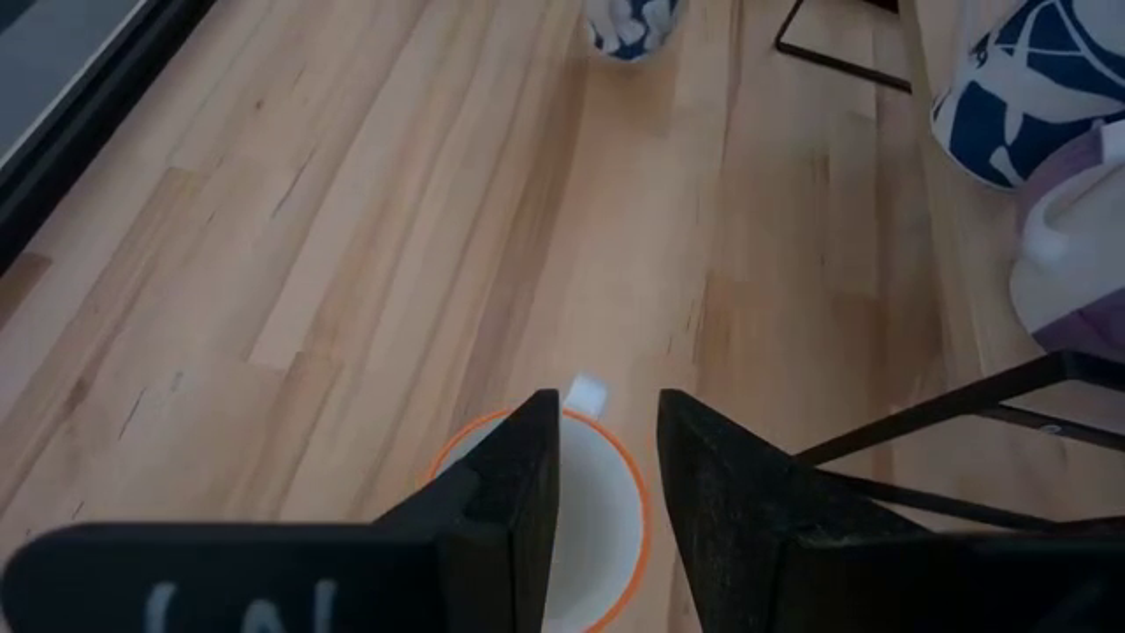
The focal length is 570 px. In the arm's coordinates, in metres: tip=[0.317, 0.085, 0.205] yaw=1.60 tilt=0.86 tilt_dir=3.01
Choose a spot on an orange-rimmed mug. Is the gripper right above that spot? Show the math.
Orange-rimmed mug: pixel (600, 554)
Going straight down, the gripper lands at: (514, 554)
Gap right in the image ≈ 0.023 m
Gap up in the image ≈ -0.011 m
Image right, in the arm's axes = (cos(yaw), sin(yaw)) = (cos(1.60), sin(1.60)) = (-0.029, 1.000)
Image up, in the arm's axes = (-sin(yaw), cos(yaw)) = (-1.000, -0.029)
Move = gap right * image right + gap up * image up = 0.023 * (-0.029, 1.000) + (-0.011) * (-1.000, -0.029) = (0.010, 0.023) m
New position = tip + move = (0.317, 0.085) + (0.010, 0.023) = (0.327, 0.108) m
Length of the move = sqrt(0.010^2 + 0.023^2) = 0.025 m
Lined up (within 0.02 m)? 0.025 >= 0.02, so no
